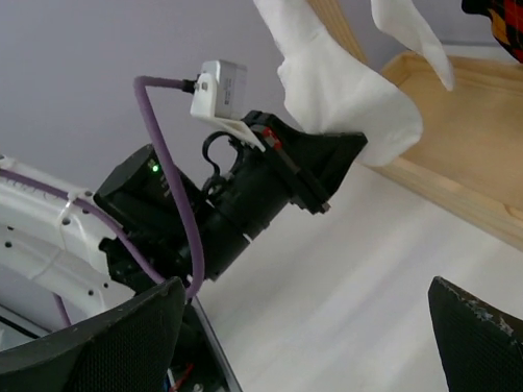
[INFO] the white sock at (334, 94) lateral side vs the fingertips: Right
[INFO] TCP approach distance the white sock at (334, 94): 0.262m
